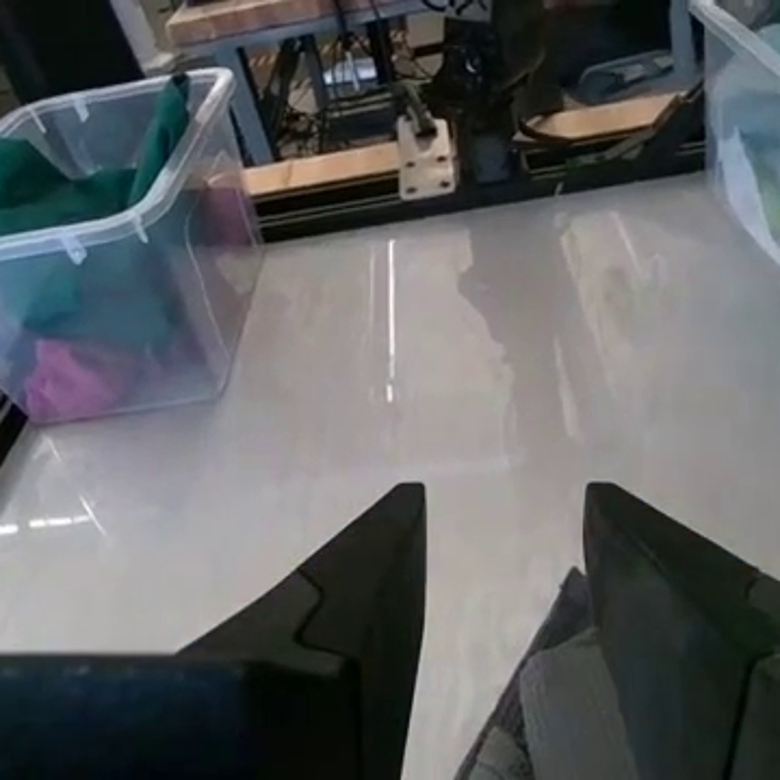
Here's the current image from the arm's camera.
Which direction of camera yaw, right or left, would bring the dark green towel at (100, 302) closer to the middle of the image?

left

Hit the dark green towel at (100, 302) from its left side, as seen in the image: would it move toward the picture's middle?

yes

